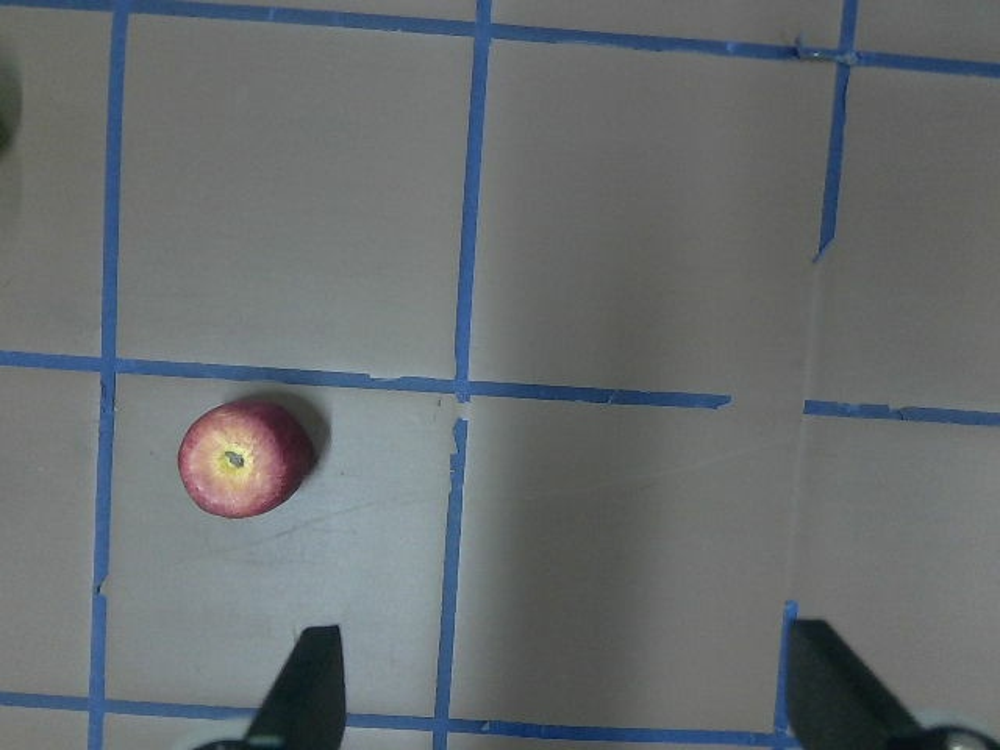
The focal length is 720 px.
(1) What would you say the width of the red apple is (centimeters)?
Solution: around 7.7 centimeters
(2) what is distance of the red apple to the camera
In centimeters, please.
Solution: around 43.9 centimeters
